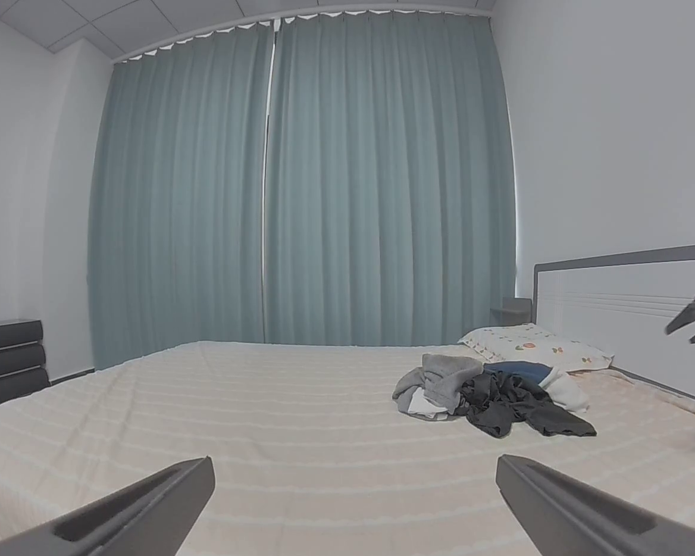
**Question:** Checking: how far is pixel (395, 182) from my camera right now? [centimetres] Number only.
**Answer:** 198.5

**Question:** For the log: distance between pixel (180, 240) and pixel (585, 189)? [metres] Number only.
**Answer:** 2.458

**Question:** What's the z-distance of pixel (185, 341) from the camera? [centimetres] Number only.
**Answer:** 207.0

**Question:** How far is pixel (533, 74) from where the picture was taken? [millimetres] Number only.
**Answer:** 1506

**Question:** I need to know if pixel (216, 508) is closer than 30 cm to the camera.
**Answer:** No.

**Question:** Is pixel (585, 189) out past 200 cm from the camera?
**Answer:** No.

